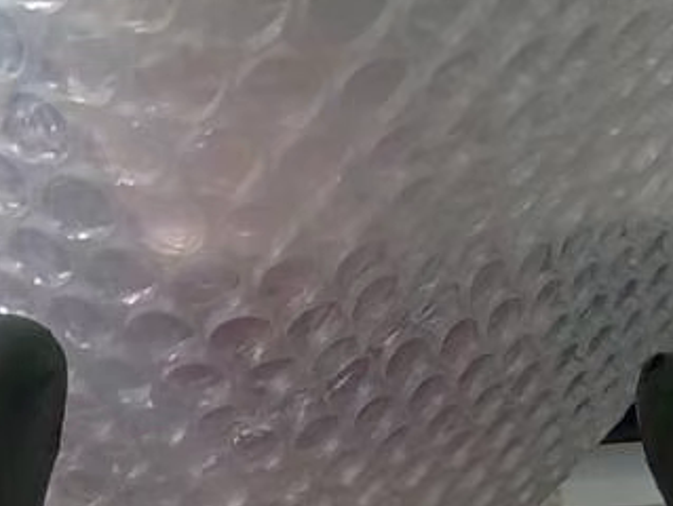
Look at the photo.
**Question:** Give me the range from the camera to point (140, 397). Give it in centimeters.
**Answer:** 12.2 cm

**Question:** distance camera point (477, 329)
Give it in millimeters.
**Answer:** 140 mm

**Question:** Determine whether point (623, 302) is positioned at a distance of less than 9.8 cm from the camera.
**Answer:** No

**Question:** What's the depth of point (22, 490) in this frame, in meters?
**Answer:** 0.078 m

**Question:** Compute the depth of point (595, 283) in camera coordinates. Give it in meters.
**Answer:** 0.157 m

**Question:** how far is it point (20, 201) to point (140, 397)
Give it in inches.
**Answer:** 1.3 in

